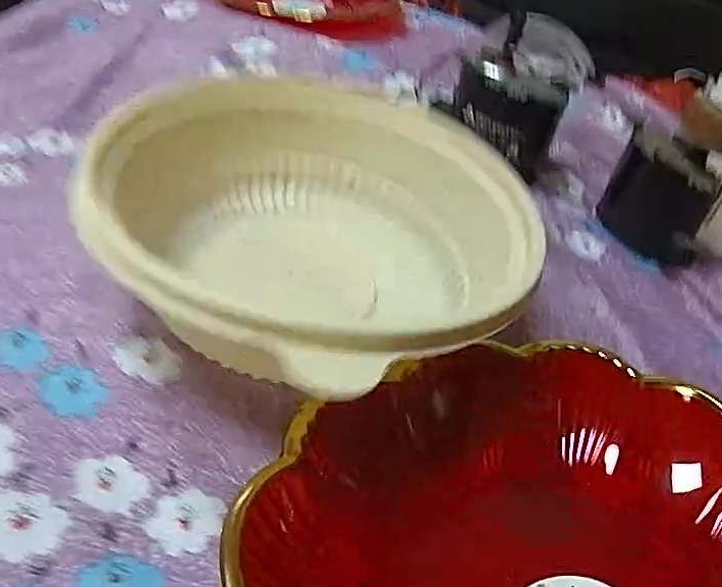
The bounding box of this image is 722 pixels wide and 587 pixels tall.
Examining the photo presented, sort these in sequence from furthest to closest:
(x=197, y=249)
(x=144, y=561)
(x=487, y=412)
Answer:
(x=197, y=249) → (x=487, y=412) → (x=144, y=561)

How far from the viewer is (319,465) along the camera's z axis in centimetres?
13.8

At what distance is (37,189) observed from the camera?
9.62 inches

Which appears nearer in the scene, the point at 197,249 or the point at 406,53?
the point at 197,249

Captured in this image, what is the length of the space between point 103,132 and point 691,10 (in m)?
1.484

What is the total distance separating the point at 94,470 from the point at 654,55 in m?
1.474

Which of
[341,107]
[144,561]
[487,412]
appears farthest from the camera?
[341,107]

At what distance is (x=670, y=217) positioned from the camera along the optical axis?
30.1cm

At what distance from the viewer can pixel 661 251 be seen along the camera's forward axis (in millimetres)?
310

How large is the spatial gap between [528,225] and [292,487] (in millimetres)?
118

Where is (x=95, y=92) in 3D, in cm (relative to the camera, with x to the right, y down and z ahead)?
(-14.4, -12.2, 32.2)

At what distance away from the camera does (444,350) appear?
0.158m

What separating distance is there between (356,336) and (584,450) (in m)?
0.081

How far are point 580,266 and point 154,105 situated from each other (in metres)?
0.199

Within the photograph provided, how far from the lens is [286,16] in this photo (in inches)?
17.92

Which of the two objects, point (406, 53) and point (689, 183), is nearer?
point (689, 183)

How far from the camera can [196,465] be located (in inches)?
6.41

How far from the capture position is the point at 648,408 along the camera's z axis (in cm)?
17.4

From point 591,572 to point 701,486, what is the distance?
0.157 feet

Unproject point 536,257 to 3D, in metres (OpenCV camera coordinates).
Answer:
(0.053, -0.013, 0.187)

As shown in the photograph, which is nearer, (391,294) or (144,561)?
(144,561)

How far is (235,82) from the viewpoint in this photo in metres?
0.219

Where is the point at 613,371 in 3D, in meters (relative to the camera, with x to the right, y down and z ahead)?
(0.075, 0.020, 0.175)
